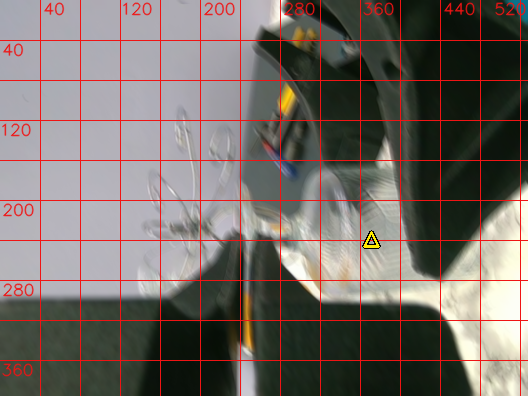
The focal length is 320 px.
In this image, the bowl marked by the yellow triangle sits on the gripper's right.
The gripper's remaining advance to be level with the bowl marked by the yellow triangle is 9 mm.
